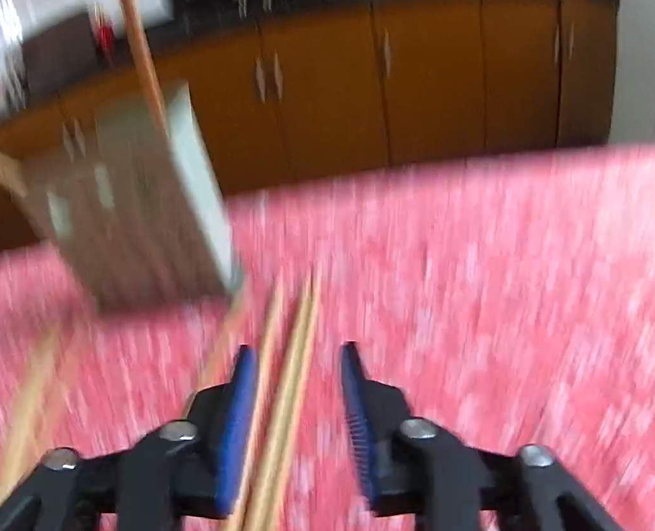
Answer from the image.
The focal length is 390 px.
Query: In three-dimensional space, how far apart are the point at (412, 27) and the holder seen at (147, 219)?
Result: 4.1 feet
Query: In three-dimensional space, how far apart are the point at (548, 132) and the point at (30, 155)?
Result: 7.0 feet
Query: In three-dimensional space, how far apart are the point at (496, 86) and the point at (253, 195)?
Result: 3.4 feet
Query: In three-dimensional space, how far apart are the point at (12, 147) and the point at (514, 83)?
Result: 6.5 feet
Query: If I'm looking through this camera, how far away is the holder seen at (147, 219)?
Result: 0.7 feet
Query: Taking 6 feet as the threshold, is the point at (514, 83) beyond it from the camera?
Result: no
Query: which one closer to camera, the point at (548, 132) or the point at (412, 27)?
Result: the point at (412, 27)
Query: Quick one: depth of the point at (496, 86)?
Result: 4.3 feet
